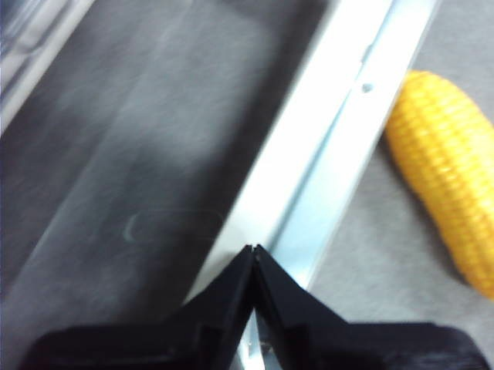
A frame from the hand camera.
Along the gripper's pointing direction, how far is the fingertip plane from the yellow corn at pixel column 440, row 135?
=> Still 2.2 inches.
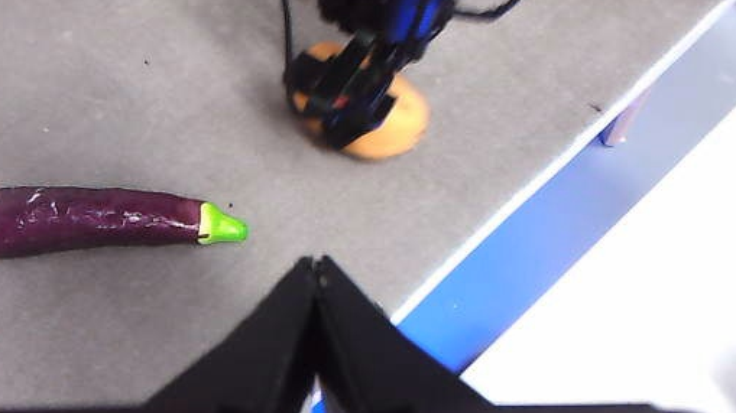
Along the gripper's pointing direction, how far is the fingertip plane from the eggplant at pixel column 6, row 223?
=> Still 9.2 inches.
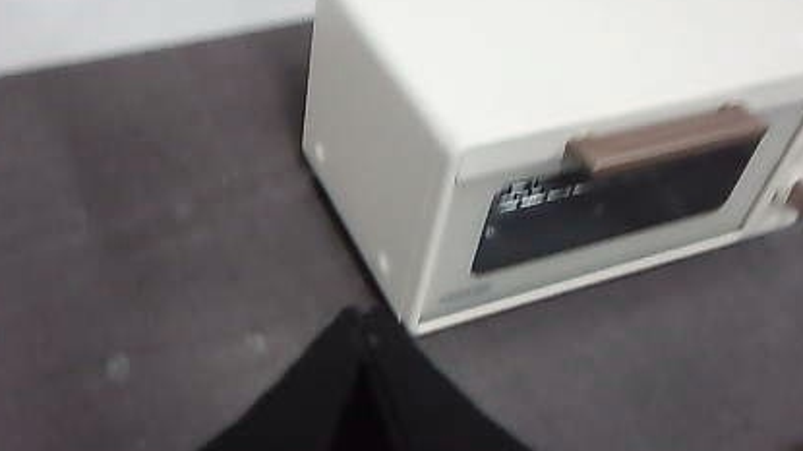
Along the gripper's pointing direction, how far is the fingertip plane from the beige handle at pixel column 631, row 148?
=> Still 15.0 inches.
